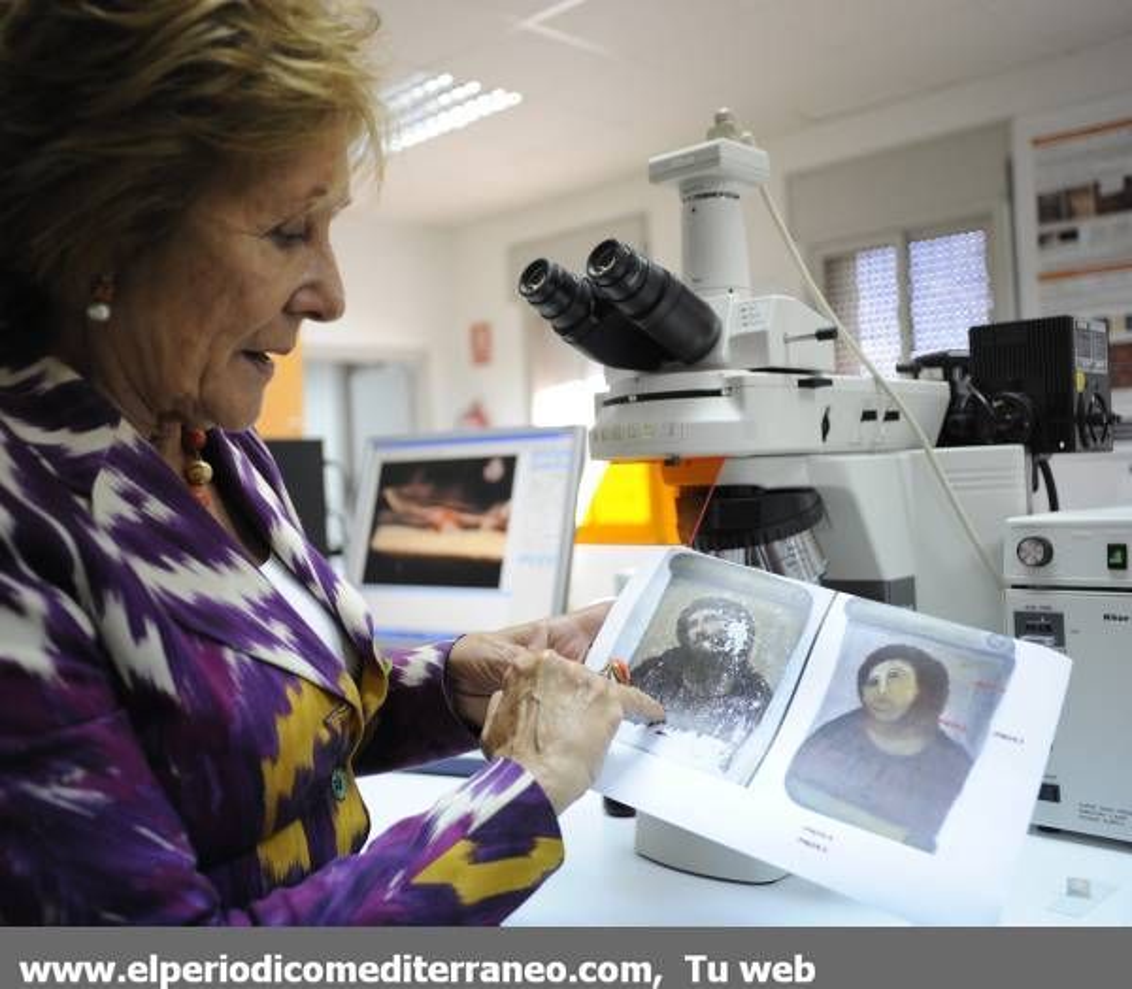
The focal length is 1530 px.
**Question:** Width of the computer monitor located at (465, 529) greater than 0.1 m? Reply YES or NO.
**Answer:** YES.

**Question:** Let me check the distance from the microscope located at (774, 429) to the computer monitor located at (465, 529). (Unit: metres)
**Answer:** Somewhere around 0.67 m.

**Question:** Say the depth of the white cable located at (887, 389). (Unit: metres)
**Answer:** It's roughly 1.41 m from the lens.

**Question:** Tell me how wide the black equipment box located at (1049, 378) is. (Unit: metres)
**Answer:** Maybe 0.14 m.

